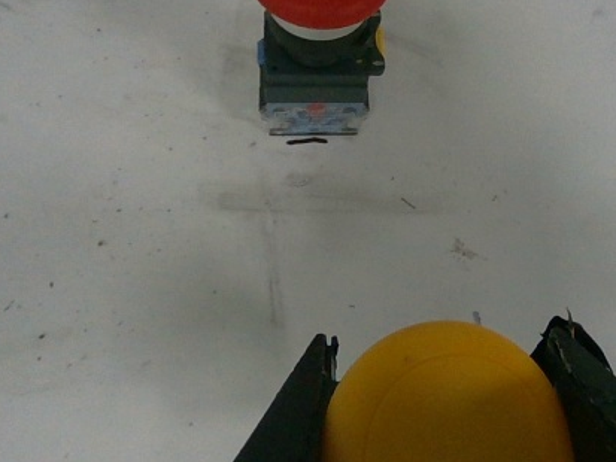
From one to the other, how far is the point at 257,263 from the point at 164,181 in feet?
0.145

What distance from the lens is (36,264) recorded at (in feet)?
0.671

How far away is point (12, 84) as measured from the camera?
8.78 inches

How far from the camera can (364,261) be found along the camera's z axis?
8.09 inches

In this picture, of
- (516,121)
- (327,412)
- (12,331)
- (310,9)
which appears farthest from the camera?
(516,121)

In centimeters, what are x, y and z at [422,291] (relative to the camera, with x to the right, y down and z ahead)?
(4.0, 2.1, 20.3)

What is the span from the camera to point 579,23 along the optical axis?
0.235m

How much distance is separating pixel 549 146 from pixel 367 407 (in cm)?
17.2

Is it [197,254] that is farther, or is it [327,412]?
[197,254]

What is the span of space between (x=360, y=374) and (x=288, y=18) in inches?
3.94

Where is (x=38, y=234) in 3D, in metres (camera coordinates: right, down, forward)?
(-0.090, 0.001, 0.207)

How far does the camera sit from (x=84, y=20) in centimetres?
23.1

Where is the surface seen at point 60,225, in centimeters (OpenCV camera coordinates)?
(-8.3, -0.2, 20.8)

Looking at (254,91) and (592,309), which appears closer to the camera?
(592,309)

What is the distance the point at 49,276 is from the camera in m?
0.204

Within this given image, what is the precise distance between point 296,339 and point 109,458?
0.217 feet

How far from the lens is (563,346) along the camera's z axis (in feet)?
0.283

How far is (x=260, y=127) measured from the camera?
219 mm

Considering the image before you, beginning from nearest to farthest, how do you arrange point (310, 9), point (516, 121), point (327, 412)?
point (327, 412)
point (310, 9)
point (516, 121)

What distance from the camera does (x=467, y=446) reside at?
0.251 feet

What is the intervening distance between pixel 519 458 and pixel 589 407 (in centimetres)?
1.1
